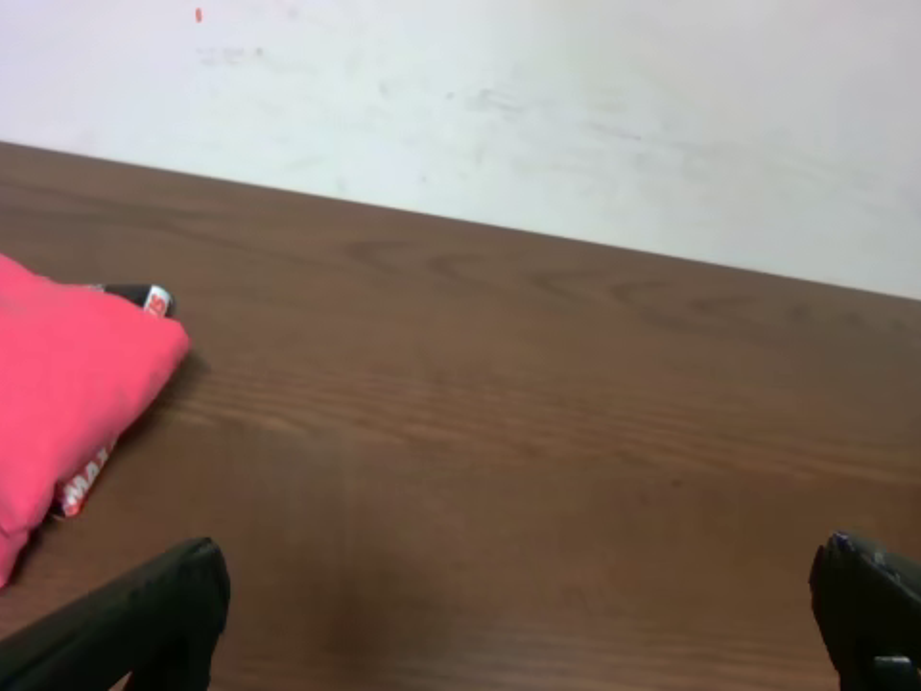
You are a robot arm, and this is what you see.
fingertips to the T-shirt at (0, 415), forward component along the gripper's pointing direction only (cm)?
Answer:
20.9
left or right for the T-shirt at (0, 415)
Answer:
left
